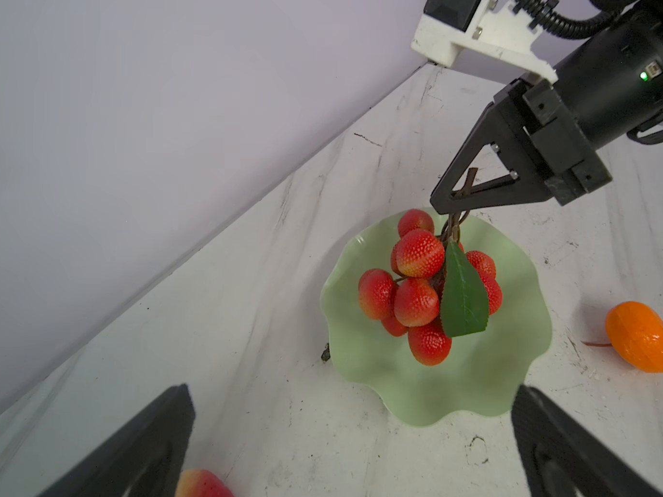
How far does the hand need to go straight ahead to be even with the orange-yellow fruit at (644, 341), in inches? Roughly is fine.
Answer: 6 in.
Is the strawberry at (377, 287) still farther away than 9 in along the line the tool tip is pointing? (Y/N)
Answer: N.
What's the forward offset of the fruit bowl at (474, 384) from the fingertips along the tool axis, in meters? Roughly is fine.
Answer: 0.15 m.
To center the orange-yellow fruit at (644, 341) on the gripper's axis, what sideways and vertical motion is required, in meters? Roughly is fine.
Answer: Right by 0.26 m and down by 0.13 m.
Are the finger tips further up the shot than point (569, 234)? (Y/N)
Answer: N.
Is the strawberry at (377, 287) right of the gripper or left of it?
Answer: Right.
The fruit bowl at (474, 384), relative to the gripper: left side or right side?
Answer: Right.
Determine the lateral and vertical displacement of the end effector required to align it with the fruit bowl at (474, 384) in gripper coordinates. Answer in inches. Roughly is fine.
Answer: Right by 4 in and down by 7 in.
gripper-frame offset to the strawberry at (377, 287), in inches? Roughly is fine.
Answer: Right by 1 in, down by 3 in and forward by 6 in.
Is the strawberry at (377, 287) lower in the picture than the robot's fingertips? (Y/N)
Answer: N.
